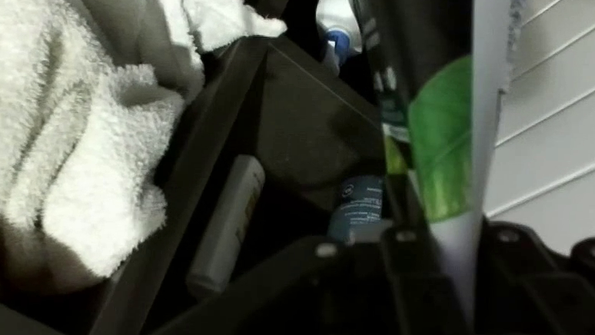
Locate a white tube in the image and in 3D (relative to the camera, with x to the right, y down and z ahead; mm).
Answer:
(424, 25), at (28, -32, 124)

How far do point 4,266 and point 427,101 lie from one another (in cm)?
23.4

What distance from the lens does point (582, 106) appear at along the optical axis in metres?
0.429

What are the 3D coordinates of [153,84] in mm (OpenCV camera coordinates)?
(-79, -46, 314)

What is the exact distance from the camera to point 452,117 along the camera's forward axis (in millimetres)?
123

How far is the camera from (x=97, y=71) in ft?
0.907

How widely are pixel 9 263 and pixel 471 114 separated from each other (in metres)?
0.237

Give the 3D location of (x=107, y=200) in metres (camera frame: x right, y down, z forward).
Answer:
(-0.086, 0.015, 0.260)

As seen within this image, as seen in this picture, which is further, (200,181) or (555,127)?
(555,127)

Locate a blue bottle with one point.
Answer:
(359, 206)

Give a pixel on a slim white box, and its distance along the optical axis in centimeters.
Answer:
(228, 226), 43.4 centimeters

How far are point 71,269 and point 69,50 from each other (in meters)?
0.103

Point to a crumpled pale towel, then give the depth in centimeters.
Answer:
[25, 80], 24.4 centimeters

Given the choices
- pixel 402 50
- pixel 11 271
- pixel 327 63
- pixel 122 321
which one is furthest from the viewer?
pixel 327 63

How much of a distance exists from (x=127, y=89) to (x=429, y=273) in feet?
0.721

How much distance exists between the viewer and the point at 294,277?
11.1 centimetres

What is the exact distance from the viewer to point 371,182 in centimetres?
43.7

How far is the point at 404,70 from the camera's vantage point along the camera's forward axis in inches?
5.04

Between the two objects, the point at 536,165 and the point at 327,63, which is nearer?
the point at 536,165

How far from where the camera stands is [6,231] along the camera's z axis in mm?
260

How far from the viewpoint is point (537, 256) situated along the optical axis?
119mm
